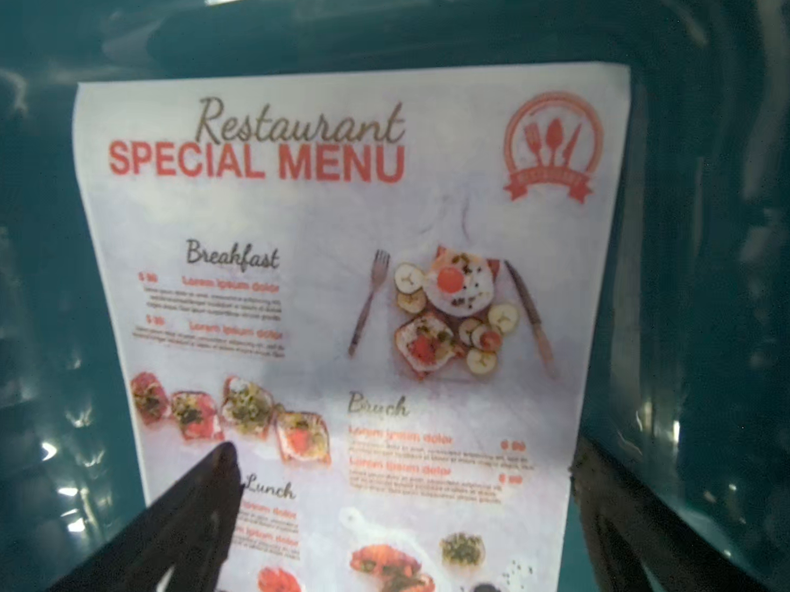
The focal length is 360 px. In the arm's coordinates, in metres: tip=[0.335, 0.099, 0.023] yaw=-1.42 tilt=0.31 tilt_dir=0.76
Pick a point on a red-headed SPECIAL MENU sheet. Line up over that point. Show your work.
Red-headed SPECIAL MENU sheet: pixel (353, 234)
Where the gripper would land: (409, 454)
Error right in the picture ≈ -0.015 m
Error up in the picture ≈ 0.056 m
Picture right, in the arm's axes = (cos(yaw), sin(yaw)) = (cos(-1.42), sin(-1.42)) = (0.150, -0.989)
Picture up, in the arm's axes = (-sin(yaw), cos(yaw)) = (0.989, 0.150)
Move = error right · picture right + error up · picture up = -0.015 · (0.150, -0.989) + 0.056 · (0.989, 0.150) = (0.053, 0.023) m
Target = tip + move = (0.335, 0.099) + (0.053, 0.023) = (0.388, 0.122) m
Length of the move = √(0.053² + 0.023²) = 0.058 m
Lined up before moving (within 0.02 m)? 0.058 ≥ 0.02, so no
